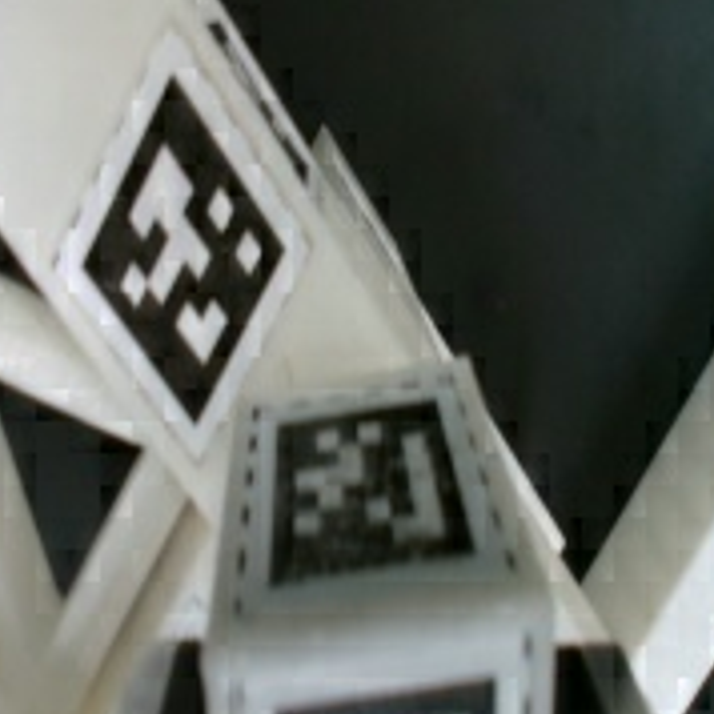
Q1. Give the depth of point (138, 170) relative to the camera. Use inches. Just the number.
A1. 3.7

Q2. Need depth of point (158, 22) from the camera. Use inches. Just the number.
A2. 3.6

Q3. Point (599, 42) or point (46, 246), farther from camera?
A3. point (599, 42)

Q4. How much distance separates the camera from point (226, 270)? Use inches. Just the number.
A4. 3.9

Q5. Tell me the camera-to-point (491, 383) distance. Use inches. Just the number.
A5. 8.0

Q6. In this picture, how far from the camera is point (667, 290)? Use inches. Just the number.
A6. 8.0

